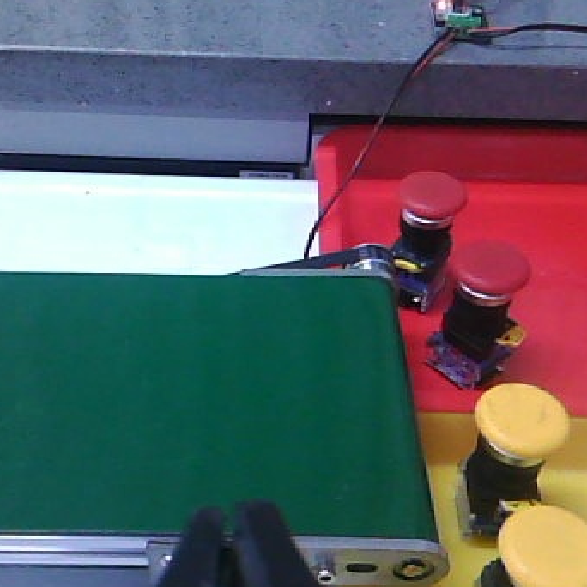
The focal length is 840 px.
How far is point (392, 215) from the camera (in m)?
0.569
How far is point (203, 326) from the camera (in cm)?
39.6
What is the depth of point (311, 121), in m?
0.568
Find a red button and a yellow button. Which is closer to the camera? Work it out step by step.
Red button: pixel (431, 196), depth ≈ 45.5 cm
Yellow button: pixel (550, 550), depth ≈ 30.4 cm
Comparison: 30.4 < 45.5
Answer: yellow button
